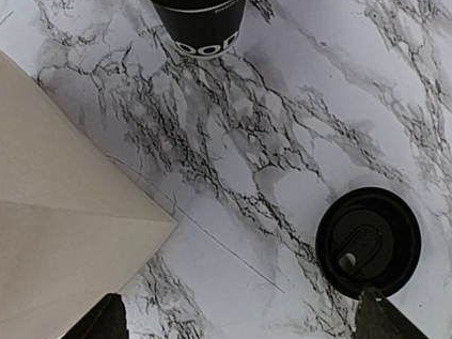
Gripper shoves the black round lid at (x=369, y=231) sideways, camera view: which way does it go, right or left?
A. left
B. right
B

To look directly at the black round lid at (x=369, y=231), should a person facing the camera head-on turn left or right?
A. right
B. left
B

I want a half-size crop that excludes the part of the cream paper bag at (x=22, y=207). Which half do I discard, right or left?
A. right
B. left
B

